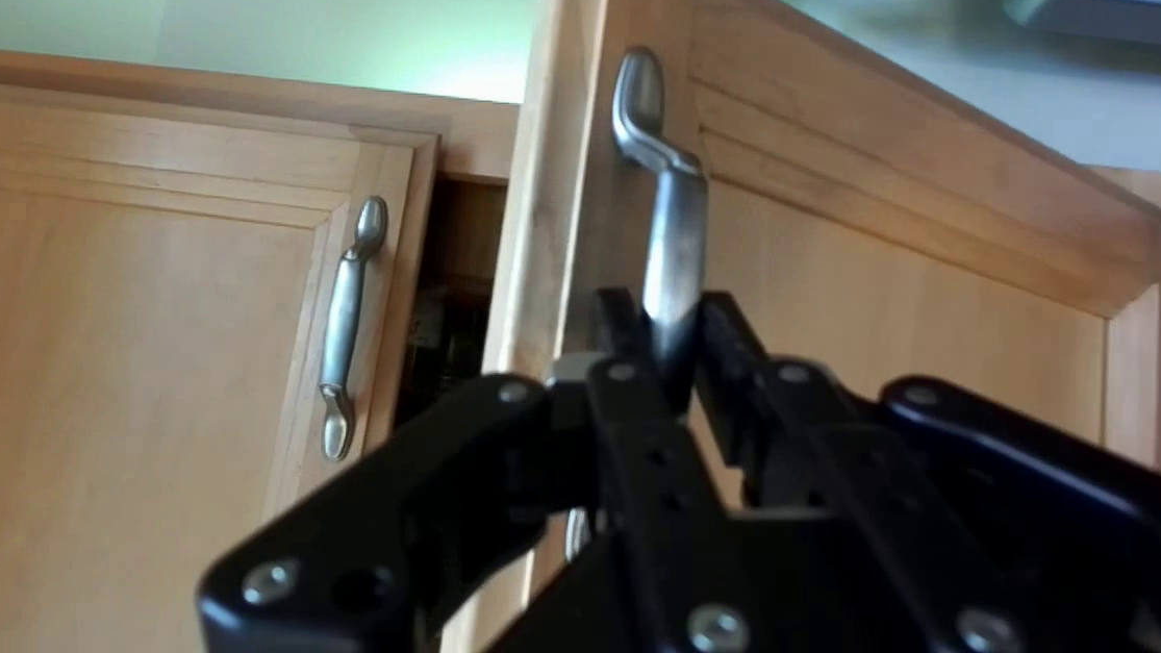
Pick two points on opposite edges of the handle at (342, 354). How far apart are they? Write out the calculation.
Real span ≈ 12.2 cm
Edge pixels: (326, 457), (369, 197)
Span in the image = √((369 - 326)² + (457 - 197)²) = 264 px
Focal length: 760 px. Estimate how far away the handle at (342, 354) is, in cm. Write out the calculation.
Distance from the camera = focal length · real span / span in the image = 760 · 12.2 / 264 = 35.1 cm
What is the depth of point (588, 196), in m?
0.180
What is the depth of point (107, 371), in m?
0.367
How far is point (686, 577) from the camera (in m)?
0.075
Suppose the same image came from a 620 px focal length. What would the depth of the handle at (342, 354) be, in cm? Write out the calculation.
Distance from the camera = focal length · real span / span in the image = 620 · 12.2 / 264 = 28.7 cm
